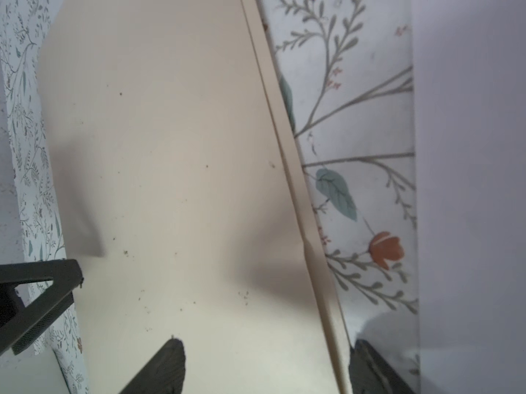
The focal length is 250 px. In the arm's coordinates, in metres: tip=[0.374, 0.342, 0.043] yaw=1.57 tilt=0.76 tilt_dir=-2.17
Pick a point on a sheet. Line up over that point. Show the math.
Sheet: at (180, 228)
Going straight down, the gripper lands at: (291, 332)
Gap right in the picture ≈ -0.067 m
Gap up in the picture ≈ 0.040 m
Picture right, in the arm's axes = (cos(yaw), sin(yaw)) = (cos(1.57), sin(1.57)) = (0.001, 1.000)
Picture up, in the arm's axes = (-sin(yaw), cos(yaw)) = (-1.000, 0.001)
Move = gap right × picture right + gap up × picture up = -0.067 × (0.001, 1.000) + 0.040 × (-1.000, 0.001) = (-0.040, -0.067) m
Target = tip + move = (0.374, 0.342) + (-0.040, -0.067) = (0.334, 0.275) m
Distance to move = √((-0.040)² + (-0.067)²) = 0.078 m
Already lined up (within 0.02 m)? 0.078 ≥ 0.02, so no
